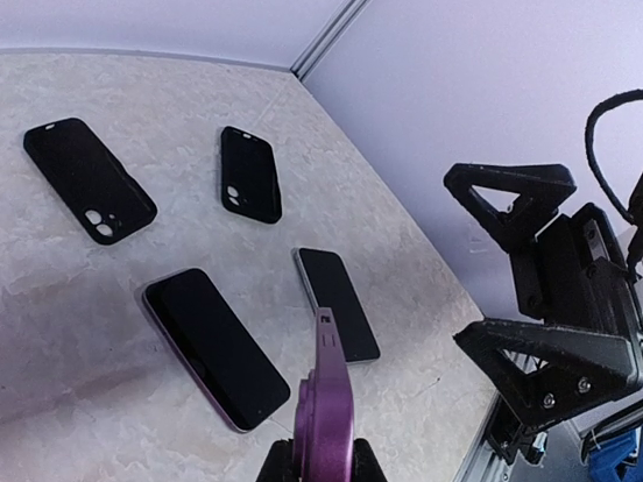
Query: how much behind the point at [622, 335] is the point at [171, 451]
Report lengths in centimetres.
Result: around 11.1 centimeters
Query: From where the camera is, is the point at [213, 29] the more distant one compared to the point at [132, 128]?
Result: yes
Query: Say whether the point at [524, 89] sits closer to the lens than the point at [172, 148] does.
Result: no
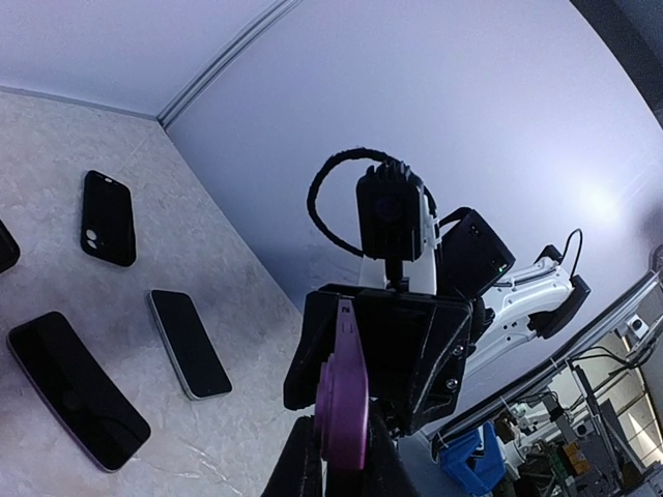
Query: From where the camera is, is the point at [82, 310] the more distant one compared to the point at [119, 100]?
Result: no
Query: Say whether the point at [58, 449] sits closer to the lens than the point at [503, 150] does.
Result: yes
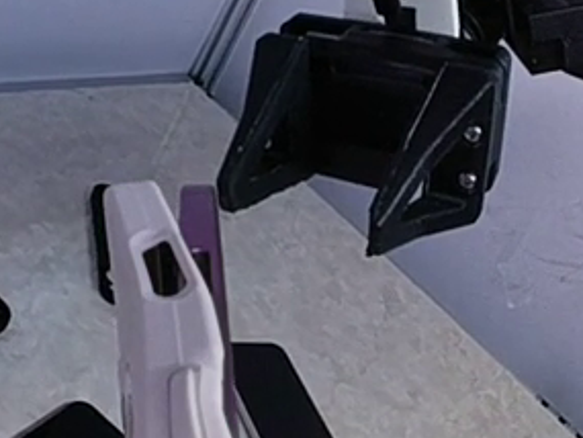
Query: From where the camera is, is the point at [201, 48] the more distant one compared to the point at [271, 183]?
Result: yes
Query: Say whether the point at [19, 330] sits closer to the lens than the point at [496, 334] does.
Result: yes
